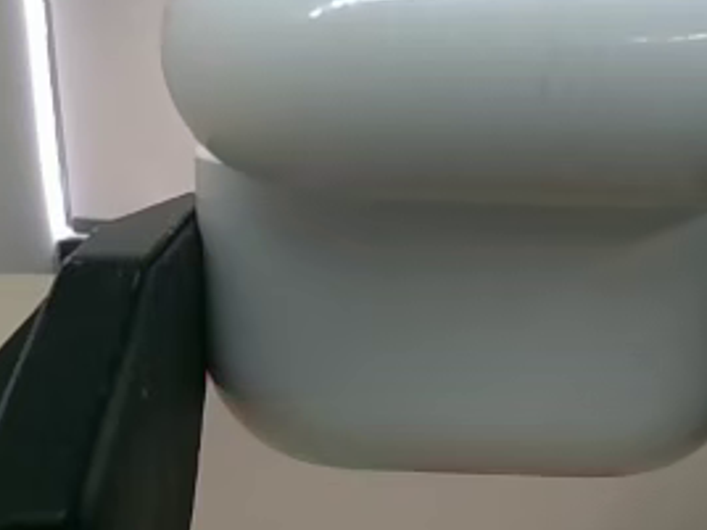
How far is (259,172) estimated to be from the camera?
8.0 centimetres

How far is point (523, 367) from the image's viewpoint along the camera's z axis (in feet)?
0.294

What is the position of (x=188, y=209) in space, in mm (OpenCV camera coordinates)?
(-15, -5, 95)

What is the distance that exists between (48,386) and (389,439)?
3.4cm

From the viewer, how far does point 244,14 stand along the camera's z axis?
0.074 m

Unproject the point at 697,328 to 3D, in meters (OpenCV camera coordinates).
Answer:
(0.029, 0.005, 0.088)

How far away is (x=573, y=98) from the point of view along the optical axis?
73 mm

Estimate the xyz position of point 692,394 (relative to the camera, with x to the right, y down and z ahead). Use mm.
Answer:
(29, 11, 90)

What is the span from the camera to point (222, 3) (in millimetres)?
75

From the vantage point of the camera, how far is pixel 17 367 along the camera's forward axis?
0.071 meters

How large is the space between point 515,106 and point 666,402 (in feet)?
0.106

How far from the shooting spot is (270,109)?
75 millimetres

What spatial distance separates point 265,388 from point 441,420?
0.052 ft

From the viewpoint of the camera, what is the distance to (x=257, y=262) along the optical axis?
3.52 inches

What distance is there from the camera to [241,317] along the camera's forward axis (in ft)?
0.303

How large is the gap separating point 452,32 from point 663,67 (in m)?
0.015
